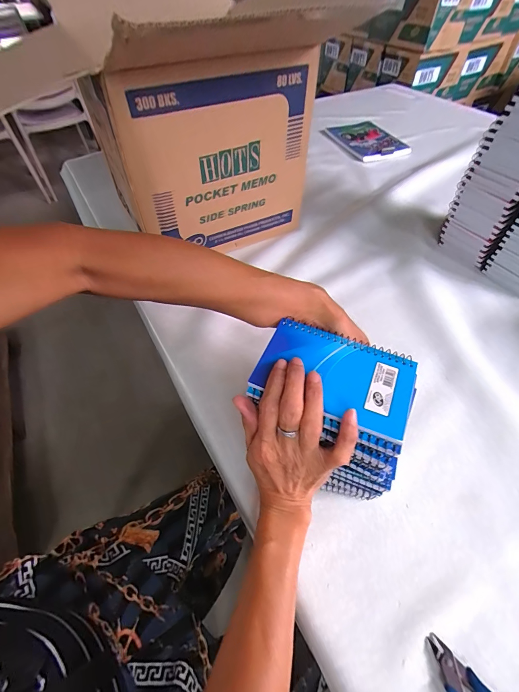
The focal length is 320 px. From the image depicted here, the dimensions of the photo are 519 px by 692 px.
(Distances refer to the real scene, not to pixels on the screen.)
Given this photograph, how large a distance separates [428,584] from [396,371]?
0.21 m

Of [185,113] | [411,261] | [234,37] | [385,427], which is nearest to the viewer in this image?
[385,427]

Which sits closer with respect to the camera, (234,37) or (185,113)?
(234,37)

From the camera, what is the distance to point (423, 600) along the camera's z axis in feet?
0.99

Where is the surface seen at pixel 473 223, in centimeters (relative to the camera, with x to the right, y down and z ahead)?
(37.8, -21.5, 56.8)

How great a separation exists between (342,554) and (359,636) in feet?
0.20

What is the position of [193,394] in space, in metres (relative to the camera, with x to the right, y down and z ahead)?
(-0.089, 0.064, 0.431)

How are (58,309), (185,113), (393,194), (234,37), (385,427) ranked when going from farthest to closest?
(58,309)
(393,194)
(185,113)
(234,37)
(385,427)

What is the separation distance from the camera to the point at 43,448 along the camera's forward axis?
52.28 inches

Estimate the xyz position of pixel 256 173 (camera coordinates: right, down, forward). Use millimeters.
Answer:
(-5, -284, 529)

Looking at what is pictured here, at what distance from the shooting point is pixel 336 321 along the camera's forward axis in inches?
12.79

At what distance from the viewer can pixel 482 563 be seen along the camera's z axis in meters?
0.32

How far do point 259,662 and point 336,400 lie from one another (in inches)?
7.93

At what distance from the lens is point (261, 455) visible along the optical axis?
26.7 cm

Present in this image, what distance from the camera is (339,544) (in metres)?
0.33

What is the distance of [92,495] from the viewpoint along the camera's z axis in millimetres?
1292

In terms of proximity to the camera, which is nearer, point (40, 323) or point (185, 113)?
point (185, 113)

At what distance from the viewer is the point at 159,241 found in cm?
26.6

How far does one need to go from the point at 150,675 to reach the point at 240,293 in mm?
490

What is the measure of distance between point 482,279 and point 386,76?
7.595ft

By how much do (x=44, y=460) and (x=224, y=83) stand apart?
1.47 m

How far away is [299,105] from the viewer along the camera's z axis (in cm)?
48.6

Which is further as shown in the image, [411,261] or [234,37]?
[411,261]
